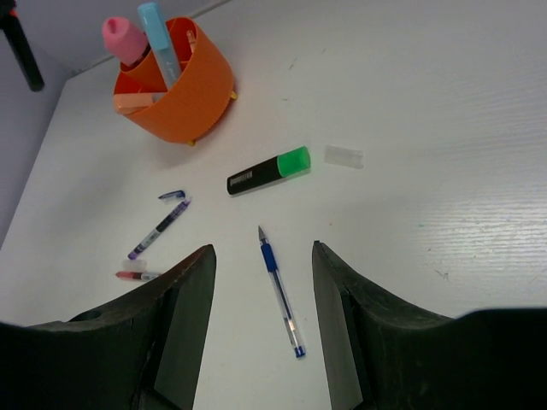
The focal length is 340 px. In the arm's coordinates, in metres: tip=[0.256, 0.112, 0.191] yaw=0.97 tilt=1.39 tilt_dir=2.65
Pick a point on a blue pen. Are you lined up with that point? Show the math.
Blue pen: at (265, 247)
Spot straight below the gripper: (374, 312)
Offset right in the picture ~ -0.099 m
Offset up in the picture ~ 0.073 m
Picture right, in the arm's axes = (cos(yaw), sin(yaw)) = (cos(0.97), sin(0.97)) = (0.565, 0.825)
Picture up, in the arm's axes = (-sin(yaw), cos(yaw)) = (-0.825, 0.565)
Move = offset right * picture right + offset up * picture up = -0.099 * (0.565, 0.825) + 0.073 * (-0.825, 0.565) = (-0.116, -0.040) m
Target = tip + move = (0.256, 0.112) + (-0.116, -0.040) = (0.140, 0.072) m
Length of the move = sqrt((-0.116)**2 + (-0.040)**2) = 0.123 m
Lined up (within 0.02 m)? 0.123 >= 0.02, so no
